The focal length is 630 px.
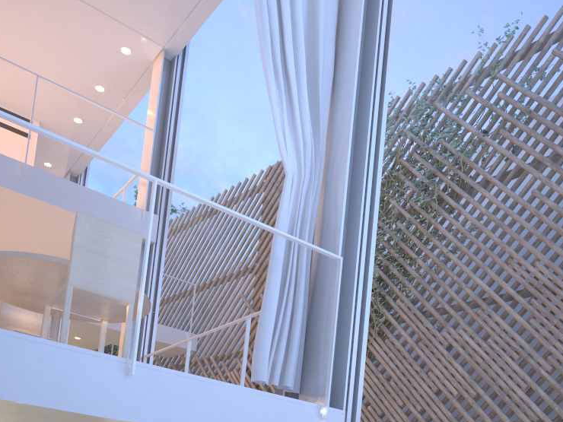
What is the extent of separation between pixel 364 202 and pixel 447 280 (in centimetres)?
381

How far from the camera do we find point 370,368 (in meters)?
4.38

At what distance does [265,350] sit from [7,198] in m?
2.19

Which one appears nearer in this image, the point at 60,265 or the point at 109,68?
the point at 60,265

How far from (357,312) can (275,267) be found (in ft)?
1.04

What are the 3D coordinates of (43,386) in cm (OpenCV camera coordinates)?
(-58, 40, 149)

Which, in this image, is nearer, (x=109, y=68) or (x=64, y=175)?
(x=109, y=68)

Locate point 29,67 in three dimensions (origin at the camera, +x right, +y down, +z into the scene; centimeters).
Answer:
(-161, -83, 473)

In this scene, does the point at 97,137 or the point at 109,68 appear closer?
the point at 109,68

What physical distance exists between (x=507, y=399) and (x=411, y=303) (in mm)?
1033

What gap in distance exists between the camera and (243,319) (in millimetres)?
2809

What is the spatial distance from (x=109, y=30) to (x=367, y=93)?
2.31 m

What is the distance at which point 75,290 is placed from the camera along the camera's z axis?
5.92ft

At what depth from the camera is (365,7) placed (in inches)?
107

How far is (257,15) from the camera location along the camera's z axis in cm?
246

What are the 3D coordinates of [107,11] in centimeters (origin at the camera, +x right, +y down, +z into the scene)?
(-96, -102, 422)

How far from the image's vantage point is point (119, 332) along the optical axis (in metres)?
5.76

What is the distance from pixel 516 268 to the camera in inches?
147

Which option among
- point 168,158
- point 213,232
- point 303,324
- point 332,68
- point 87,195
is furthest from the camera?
point 213,232

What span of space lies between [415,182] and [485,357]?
1563 mm

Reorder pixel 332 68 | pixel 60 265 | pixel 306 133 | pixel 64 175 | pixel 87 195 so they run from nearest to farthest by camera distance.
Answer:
pixel 60 265, pixel 306 133, pixel 332 68, pixel 87 195, pixel 64 175

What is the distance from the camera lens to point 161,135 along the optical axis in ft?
14.1

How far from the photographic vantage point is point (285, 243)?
2.24 meters
